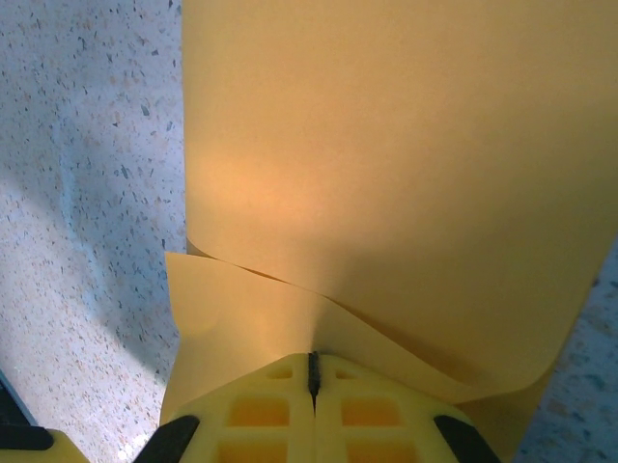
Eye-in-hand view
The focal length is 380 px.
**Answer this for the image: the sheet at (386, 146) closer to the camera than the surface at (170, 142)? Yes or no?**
Yes

